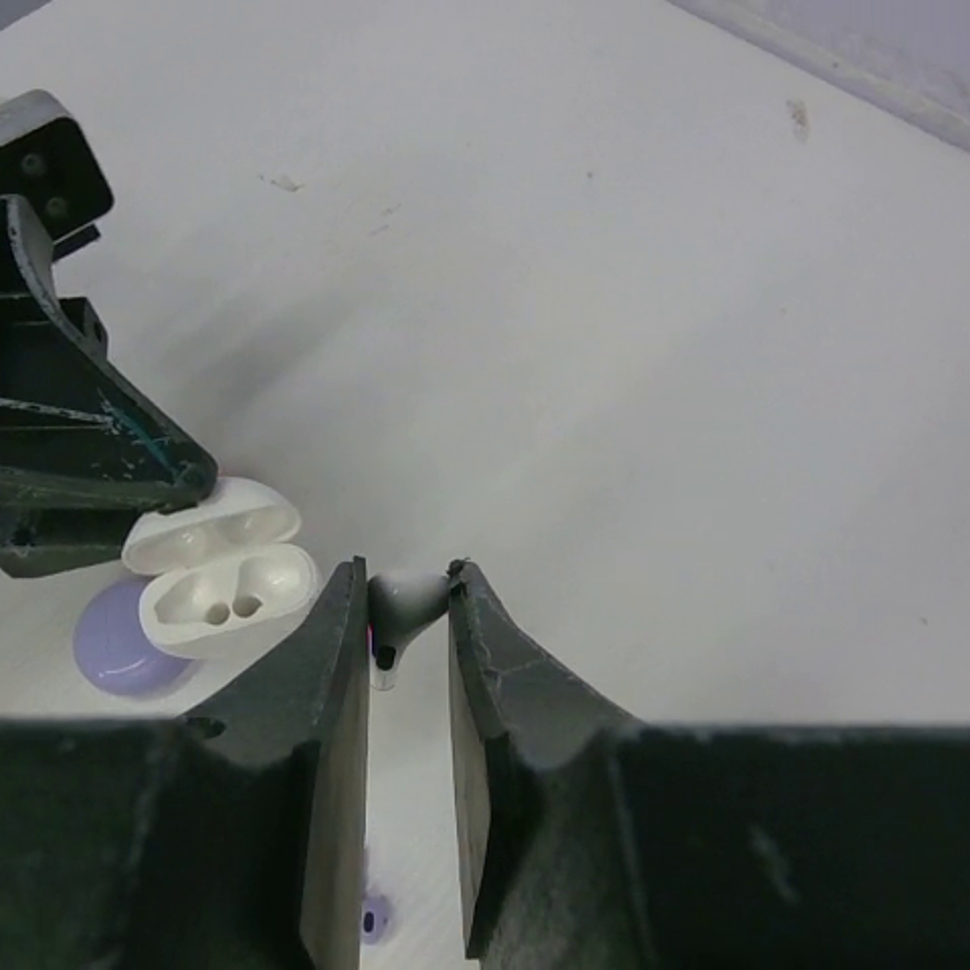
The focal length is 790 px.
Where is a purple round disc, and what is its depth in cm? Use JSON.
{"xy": [114, 641], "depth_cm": 31.9}
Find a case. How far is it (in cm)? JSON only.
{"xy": [217, 570], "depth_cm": 20.1}
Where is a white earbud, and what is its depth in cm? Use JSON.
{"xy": [409, 605], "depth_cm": 13.8}
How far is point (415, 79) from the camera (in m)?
0.480
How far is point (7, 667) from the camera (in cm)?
34.0
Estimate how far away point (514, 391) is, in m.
0.379
